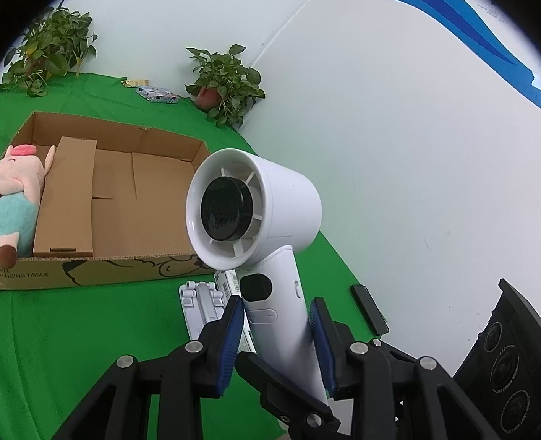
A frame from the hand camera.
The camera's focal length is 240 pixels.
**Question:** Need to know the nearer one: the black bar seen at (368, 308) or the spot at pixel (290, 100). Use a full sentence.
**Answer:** Of the two, the black bar seen at (368, 308) and the spot at pixel (290, 100), the one nearest the camera is the black bar seen at (368, 308).

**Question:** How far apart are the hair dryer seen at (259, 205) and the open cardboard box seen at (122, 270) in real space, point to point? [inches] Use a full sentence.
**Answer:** As the crow flies, the hair dryer seen at (259, 205) to the open cardboard box seen at (122, 270) is 9.6 in.

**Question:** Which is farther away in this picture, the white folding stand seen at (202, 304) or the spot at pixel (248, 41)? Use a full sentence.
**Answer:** Between the white folding stand seen at (202, 304) and the spot at pixel (248, 41), the object deeper in the scene is the spot at pixel (248, 41).

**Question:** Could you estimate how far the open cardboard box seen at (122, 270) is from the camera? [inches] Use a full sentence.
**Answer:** In this image, the depth of the open cardboard box seen at (122, 270) is roughly 9.7 in.

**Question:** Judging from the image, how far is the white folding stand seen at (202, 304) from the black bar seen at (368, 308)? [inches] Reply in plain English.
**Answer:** Straight-line distance, the white folding stand seen at (202, 304) to the black bar seen at (368, 308): 19.1 in.

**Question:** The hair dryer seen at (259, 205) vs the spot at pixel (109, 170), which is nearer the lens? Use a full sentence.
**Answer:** For the hair dryer seen at (259, 205) versus the spot at pixel (109, 170), closer to the camera is the hair dryer seen at (259, 205).

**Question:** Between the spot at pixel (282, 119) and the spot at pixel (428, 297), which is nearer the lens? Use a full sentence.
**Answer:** Checking the spot at pixel (428, 297) against the spot at pixel (282, 119), the one with less depth is the spot at pixel (428, 297).

